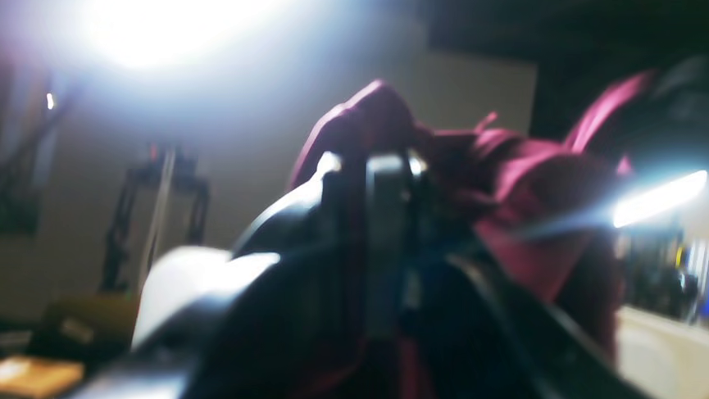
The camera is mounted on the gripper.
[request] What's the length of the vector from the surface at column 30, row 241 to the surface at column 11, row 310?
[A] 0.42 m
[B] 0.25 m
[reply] A
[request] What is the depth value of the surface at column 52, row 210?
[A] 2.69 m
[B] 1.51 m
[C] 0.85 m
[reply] A
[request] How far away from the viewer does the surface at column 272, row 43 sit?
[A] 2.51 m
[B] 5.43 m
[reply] A
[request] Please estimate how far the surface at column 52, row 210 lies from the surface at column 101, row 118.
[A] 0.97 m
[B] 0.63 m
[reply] B
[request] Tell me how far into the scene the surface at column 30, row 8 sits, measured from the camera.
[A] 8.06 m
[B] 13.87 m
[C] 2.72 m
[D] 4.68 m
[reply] C
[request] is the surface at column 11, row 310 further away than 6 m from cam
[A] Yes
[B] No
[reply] B
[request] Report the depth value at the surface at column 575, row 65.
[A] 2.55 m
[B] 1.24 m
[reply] A
